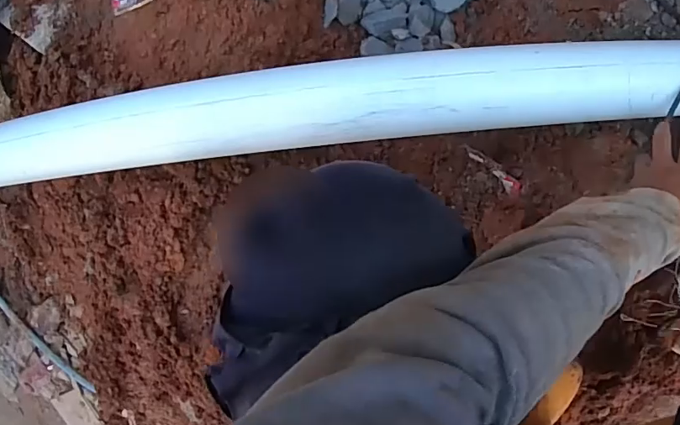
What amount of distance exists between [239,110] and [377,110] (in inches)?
5.88

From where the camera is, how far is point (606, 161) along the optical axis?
2.072 ft

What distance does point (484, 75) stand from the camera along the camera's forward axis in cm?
47.0

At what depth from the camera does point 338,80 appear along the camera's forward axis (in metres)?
0.505

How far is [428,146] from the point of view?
735 mm

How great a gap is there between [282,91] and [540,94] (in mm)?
260

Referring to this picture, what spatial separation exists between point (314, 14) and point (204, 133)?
1.045 ft

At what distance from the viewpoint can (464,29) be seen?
789mm

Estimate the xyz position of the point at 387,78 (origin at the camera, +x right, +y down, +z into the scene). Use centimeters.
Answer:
(4.4, -13.0, 49.2)

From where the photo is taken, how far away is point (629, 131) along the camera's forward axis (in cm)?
61.4

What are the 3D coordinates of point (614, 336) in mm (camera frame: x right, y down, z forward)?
(378, 185, 646)

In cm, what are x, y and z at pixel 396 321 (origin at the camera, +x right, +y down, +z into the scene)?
(2.5, 5.1, 24.1)

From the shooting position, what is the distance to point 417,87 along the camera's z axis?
0.487 m

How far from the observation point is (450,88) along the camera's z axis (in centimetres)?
47.8

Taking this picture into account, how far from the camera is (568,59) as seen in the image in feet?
1.495
